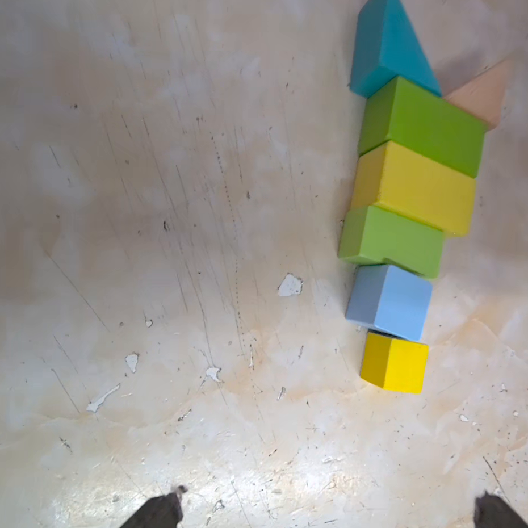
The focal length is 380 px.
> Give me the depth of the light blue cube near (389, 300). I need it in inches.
I'd say 7.4 inches.
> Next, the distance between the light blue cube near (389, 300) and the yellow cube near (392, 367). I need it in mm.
My estimate is 33 millimetres.
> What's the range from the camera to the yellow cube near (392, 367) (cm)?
About 19.5 centimetres from the camera.
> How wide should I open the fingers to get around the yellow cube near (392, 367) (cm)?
3.3 centimetres
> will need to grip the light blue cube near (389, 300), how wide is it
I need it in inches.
Just about 1.5 inches.
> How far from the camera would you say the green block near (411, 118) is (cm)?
Close to 18.7 centimetres.
